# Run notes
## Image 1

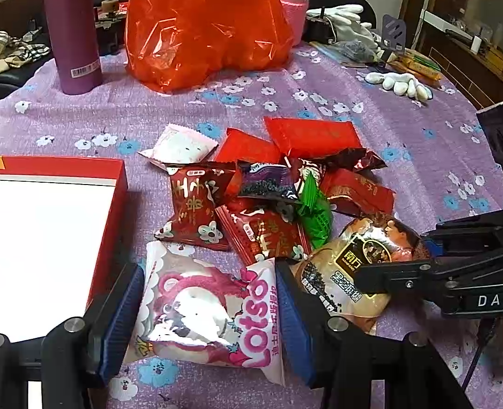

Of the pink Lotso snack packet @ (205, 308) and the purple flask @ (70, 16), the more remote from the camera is the purple flask.
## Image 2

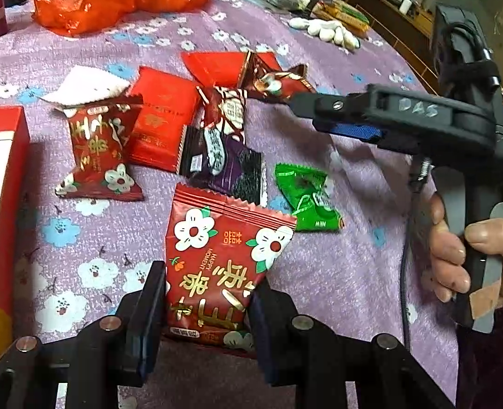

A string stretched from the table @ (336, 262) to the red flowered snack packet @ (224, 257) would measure 12 cm.
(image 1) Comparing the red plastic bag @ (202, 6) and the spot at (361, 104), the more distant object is the spot at (361, 104).
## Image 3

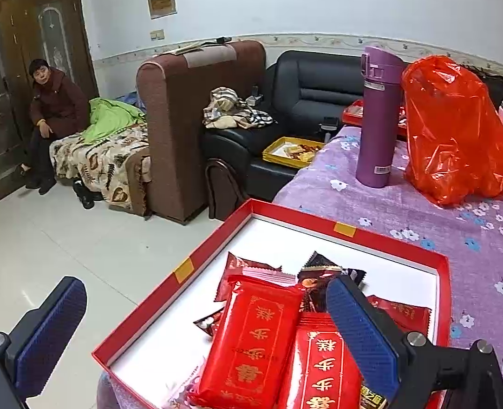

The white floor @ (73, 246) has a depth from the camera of 147 cm.
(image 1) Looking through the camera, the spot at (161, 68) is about 31 cm away.
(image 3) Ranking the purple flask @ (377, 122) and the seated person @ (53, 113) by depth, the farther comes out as the seated person.
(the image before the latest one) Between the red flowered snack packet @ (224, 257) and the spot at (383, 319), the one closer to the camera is the red flowered snack packet @ (224, 257).
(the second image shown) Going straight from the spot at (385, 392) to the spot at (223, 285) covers 7 cm.
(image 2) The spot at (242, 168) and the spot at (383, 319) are 15 cm apart.
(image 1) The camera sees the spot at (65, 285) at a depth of 15 cm.
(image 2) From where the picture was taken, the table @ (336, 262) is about 19 cm away.
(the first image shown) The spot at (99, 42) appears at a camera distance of 38 cm.
